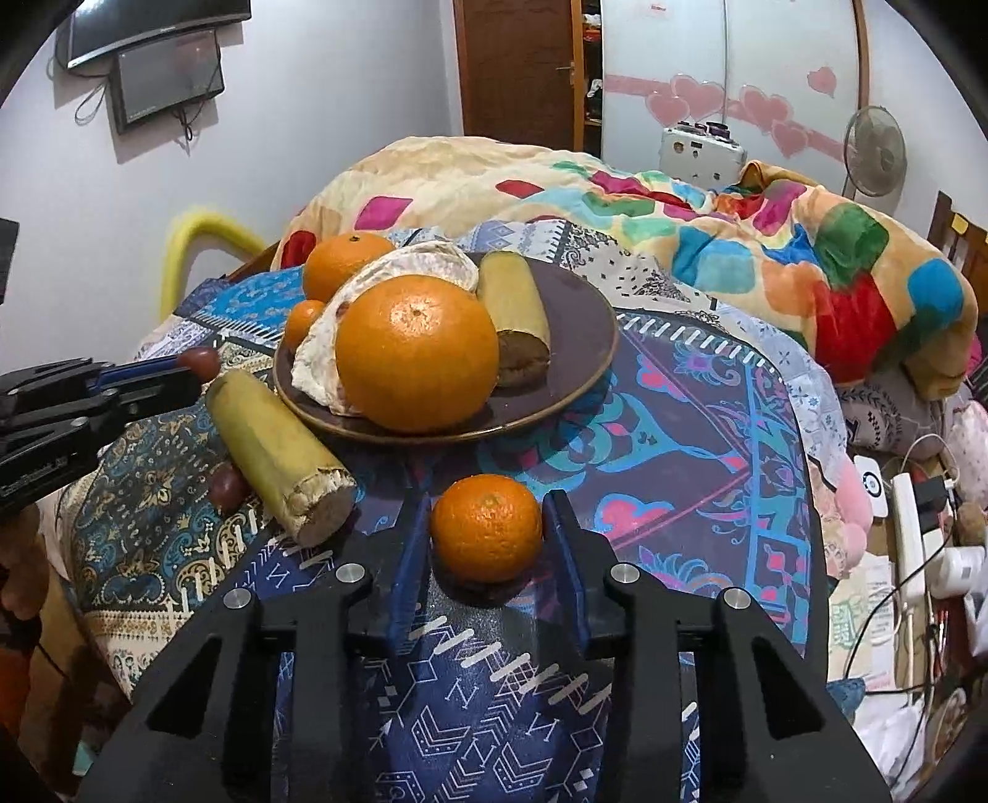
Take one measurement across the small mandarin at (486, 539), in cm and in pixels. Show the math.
Actual span: about 3.4 cm
Opposite edges: (486, 474), (486, 584)
Span in pixels = 584 - 474 = 110 px
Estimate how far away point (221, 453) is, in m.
0.171
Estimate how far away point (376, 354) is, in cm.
12.8
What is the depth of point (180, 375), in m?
0.132
